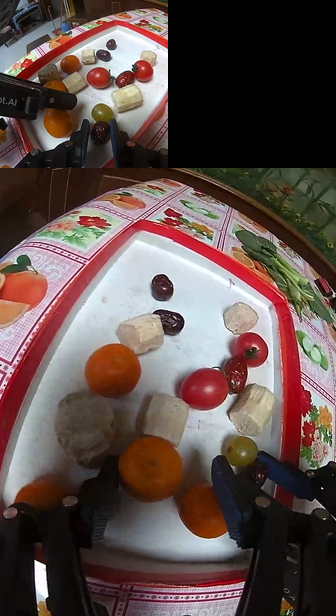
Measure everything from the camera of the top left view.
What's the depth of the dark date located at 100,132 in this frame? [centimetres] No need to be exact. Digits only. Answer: 10
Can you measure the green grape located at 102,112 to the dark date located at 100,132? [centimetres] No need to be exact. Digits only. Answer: 2
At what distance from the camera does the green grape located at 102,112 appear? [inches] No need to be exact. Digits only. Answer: 5
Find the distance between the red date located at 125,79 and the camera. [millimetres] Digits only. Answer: 144
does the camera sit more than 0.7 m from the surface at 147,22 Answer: no
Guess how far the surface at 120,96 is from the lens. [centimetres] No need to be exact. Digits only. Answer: 12
